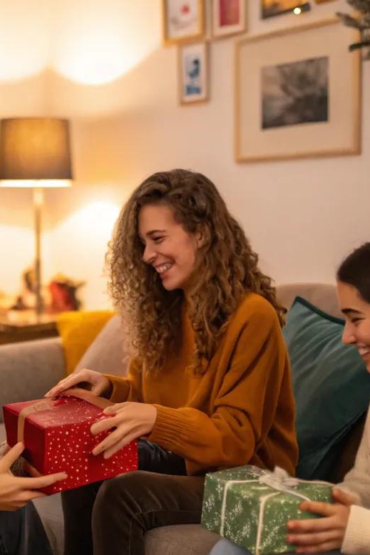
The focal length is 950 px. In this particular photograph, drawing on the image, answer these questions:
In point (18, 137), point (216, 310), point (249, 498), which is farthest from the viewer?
point (18, 137)

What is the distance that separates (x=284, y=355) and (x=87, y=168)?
236 centimetres

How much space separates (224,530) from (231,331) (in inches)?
19.3

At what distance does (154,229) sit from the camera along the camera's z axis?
2127 mm

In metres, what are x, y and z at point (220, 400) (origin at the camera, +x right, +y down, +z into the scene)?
(0.07, 0.26, 1.97)

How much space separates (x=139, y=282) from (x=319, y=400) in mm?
511

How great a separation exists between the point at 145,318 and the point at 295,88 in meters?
1.24

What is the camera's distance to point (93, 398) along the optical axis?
6.49ft

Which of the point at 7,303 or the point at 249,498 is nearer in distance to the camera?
the point at 249,498

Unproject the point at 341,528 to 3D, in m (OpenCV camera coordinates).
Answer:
(0.26, 0.42, 1.57)

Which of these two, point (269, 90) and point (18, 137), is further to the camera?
point (18, 137)

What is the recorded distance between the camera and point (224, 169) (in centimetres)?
348

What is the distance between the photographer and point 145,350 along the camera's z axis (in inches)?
88.6

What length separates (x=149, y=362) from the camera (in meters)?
2.26

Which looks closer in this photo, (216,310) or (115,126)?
(216,310)

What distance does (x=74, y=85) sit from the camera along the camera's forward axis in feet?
14.2

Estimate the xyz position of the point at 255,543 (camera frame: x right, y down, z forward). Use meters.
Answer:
(0.12, 0.45, 1.58)

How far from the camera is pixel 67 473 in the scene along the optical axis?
5.71ft

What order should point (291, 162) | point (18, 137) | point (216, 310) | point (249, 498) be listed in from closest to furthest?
point (249, 498)
point (216, 310)
point (291, 162)
point (18, 137)

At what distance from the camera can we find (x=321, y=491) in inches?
64.1

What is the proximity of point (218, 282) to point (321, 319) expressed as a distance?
0.50m

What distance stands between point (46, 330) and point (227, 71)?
1.19m

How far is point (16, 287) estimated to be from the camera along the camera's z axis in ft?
14.7
